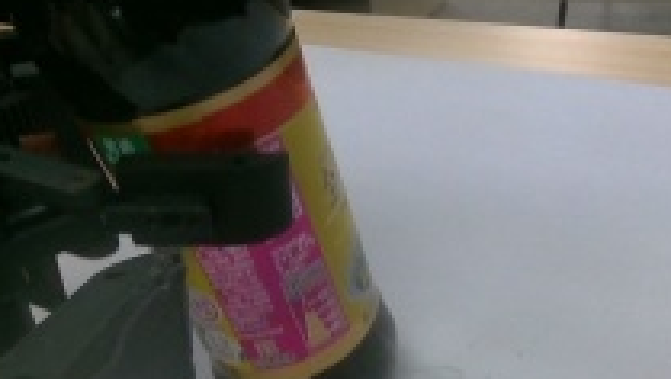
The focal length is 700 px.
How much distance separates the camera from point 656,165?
0.319 metres

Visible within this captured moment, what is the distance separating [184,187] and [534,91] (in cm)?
28.8

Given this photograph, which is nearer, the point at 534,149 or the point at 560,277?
the point at 560,277

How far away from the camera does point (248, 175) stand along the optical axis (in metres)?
0.163

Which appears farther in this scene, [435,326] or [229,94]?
[435,326]

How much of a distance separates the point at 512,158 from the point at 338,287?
0.581 ft

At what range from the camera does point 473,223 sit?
317mm

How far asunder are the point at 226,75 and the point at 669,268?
0.637ft

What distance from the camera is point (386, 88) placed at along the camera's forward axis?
449 mm

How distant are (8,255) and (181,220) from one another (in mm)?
37

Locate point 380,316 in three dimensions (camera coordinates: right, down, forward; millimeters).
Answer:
(15, 43, 232)

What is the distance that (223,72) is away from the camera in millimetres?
165

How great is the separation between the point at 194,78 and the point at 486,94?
281mm

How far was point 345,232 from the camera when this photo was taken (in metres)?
0.207

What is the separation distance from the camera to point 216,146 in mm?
171

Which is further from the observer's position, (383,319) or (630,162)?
(630,162)

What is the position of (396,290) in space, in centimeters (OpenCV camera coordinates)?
(2.6, 4.3, 29.3)

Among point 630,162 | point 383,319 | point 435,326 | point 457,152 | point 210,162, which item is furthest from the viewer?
point 457,152

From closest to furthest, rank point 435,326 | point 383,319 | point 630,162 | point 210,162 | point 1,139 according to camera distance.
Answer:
1. point 210,162
2. point 1,139
3. point 383,319
4. point 435,326
5. point 630,162

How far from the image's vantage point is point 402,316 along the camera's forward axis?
280 mm

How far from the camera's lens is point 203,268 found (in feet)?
0.624

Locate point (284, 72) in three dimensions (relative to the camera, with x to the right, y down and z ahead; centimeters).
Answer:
(-1.2, -2.9, 17.6)

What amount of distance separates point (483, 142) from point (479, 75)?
80 millimetres
